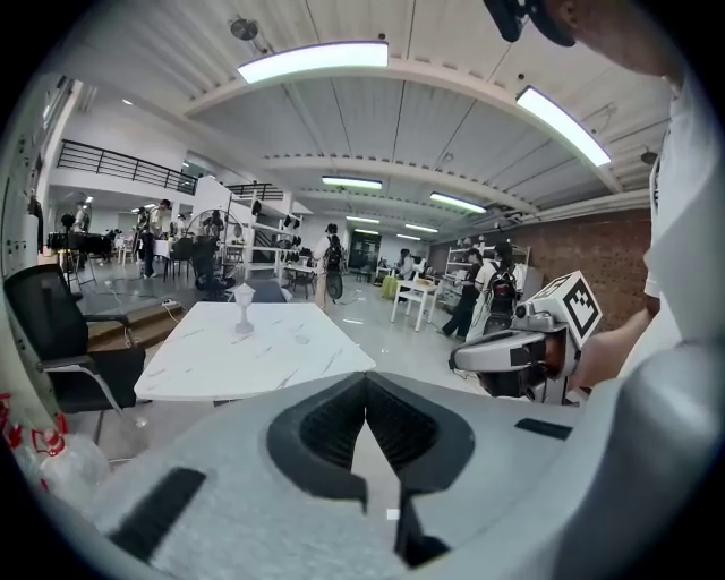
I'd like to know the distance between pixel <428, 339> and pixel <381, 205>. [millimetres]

Approximately 3875 mm.

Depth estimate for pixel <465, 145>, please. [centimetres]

That's 175.1 cm.

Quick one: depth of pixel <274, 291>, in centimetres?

124.5 cm from the camera.

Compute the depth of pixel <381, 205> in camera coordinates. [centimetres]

Somewhere near 468.6 cm.

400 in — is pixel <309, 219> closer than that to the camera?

yes

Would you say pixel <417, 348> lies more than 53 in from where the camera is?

yes

